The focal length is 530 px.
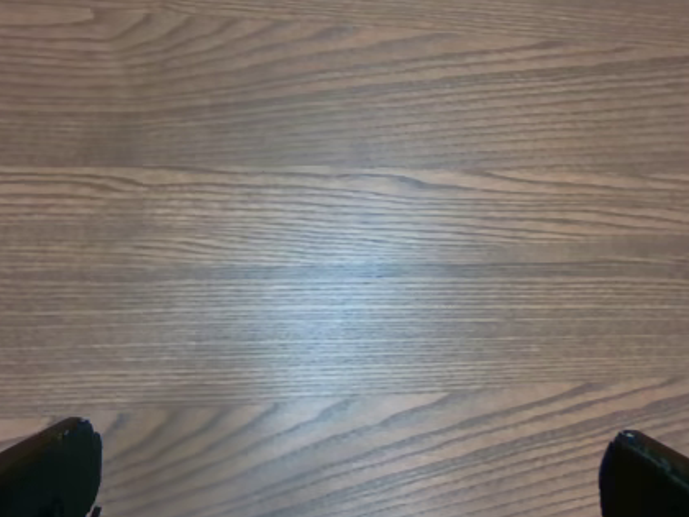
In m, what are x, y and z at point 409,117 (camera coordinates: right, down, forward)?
(0.050, -0.108, 0.408)

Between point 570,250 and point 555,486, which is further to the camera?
point 570,250

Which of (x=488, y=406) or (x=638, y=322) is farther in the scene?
(x=638, y=322)

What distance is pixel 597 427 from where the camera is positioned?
0.376 metres

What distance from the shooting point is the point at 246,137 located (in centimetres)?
38.3

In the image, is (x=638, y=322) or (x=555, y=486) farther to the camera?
(x=638, y=322)

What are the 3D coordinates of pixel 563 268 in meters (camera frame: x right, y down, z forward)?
(0.166, 0.007, 0.401)

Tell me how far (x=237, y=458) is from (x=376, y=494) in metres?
0.092

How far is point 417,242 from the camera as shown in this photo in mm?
386

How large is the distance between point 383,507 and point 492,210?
22.4 centimetres

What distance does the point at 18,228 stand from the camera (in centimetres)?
34.3

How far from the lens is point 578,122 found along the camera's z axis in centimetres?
43.4

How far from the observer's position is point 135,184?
36.2 centimetres

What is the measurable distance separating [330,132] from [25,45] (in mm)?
220

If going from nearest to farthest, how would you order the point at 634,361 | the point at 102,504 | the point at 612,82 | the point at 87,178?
the point at 102,504 → the point at 87,178 → the point at 634,361 → the point at 612,82

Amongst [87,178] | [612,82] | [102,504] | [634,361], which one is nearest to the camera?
[102,504]

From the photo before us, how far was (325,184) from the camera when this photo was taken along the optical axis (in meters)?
0.384

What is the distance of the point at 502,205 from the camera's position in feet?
1.327

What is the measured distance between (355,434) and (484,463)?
0.091 metres

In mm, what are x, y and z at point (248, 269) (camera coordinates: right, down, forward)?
(-64, 8, 361)

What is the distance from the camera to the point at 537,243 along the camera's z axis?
0.402 m

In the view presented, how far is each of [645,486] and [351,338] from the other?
0.933ft

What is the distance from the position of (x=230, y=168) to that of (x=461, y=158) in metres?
0.173
